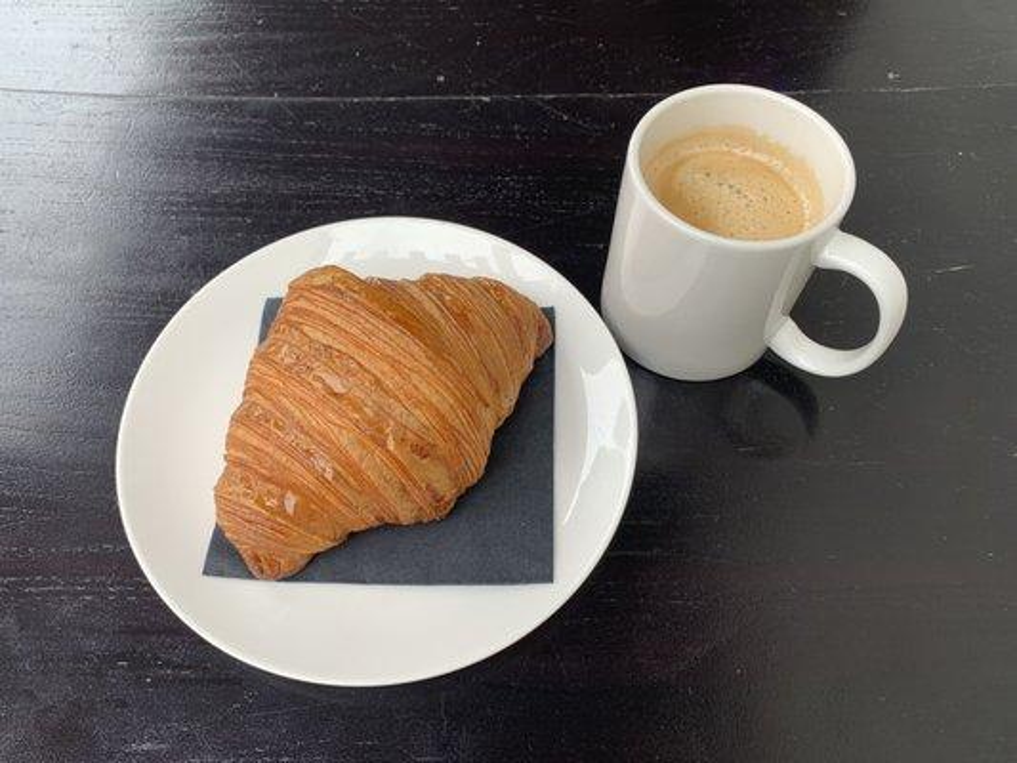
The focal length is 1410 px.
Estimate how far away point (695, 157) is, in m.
0.565
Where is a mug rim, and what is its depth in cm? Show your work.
Position in the image: (743, 243)
Edge pixels: (628, 142), (853, 195)
Span in the image = √((853 − 628)² + (195 − 142)²) = 231 px
Real span ≈ 8.3 cm
Depth = focal length × real span / span in the image = 1410 × 8.3 / 231 = 50.7 cm
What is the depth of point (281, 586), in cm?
51.6
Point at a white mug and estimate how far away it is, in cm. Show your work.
Position in the image: (735, 279)
Edge pixels: (727, 374), (739, 88)
Span in the image = √((739 − 727)² + (374 − 88)²) = 286 px
Real span ≈ 11.0 cm
Depth = focal length × real span / span in the image = 1410 × 11.0 / 286 = 54.2 cm
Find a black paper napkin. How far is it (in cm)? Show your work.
Position in the image: (476, 519)
Edge pixels: (205, 573), (552, 474)
Span in the image = √((552 − 205)² + (573 − 474)²) = 361 px
Real span ≈ 13.5 cm
Depth = focal length × real span / span in the image = 1410 × 13.5 / 361 = 52.7 cm
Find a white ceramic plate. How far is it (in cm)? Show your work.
Position in the image: (350, 611)
Edge pixels: (121, 508), (632, 420)
Span in the image = √((632 − 121)² + (508 − 420)²) = 519 px
Real span ≈ 19.6 cm
Depth = focal length × real span / span in the image = 1410 × 19.6 / 519 = 53.2 cm
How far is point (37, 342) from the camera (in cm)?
60.8
